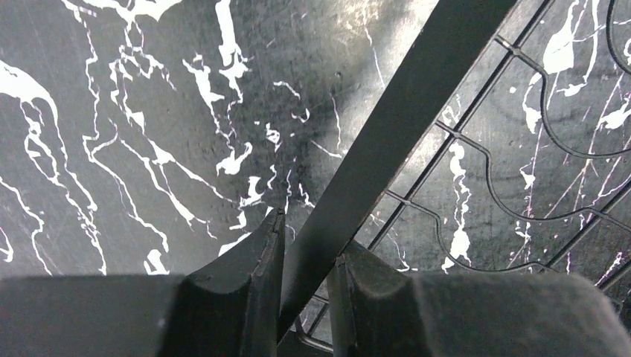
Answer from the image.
Query: How far away from the viewer does the surface at <295, 65> sit in inches? No need to be exact.
Result: 6
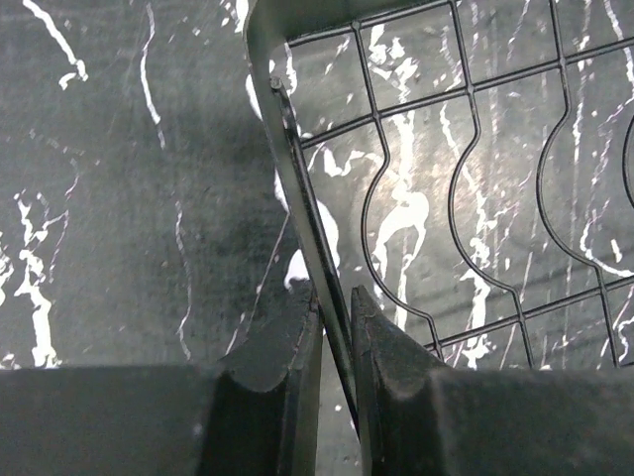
Query: How far away from the viewer does the surface at <6, 298> sit in inches? No need to be exact.
Result: 7
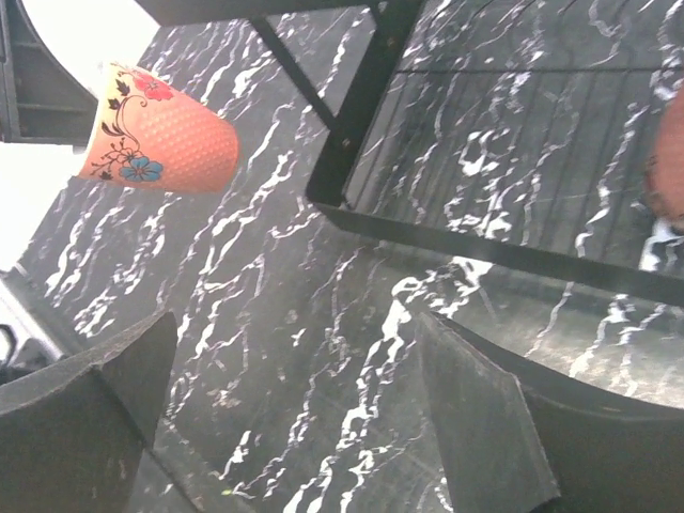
Query: How far away from the viewer does the surface at <102, 162> sit in inches? No need to be exact.
Result: 11
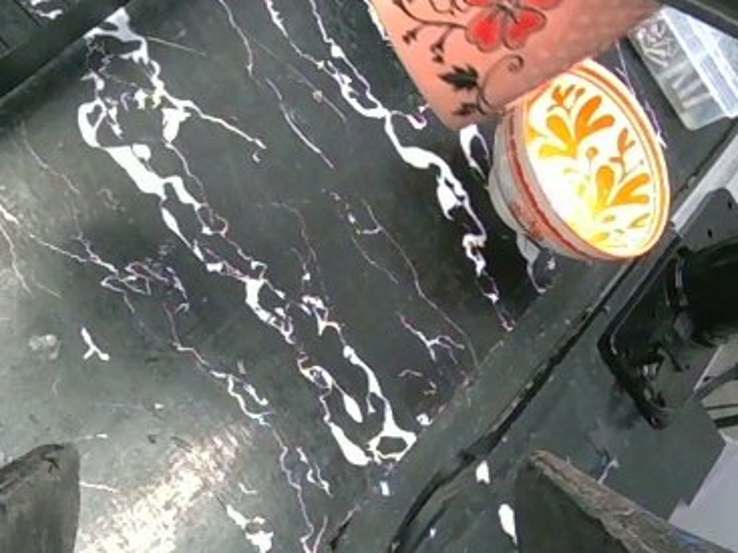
Query: How far away from the viewer does the surface at <670, 119> sit in inches? No need to be exact.
Result: 26
